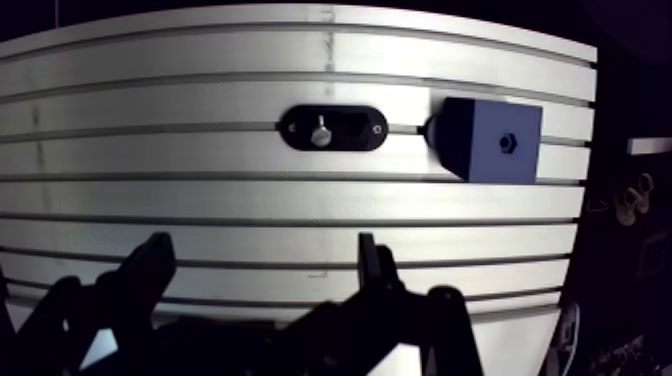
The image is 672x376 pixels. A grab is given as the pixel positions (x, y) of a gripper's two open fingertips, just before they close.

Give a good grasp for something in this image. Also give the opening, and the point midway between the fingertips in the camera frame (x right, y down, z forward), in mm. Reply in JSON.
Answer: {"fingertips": [[486, 184], [493, 93]], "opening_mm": 90, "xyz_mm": [154, -57, 346]}

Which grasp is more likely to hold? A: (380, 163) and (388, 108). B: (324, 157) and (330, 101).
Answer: B

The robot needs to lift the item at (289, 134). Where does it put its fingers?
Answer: [[333, 99], [333, 160]]

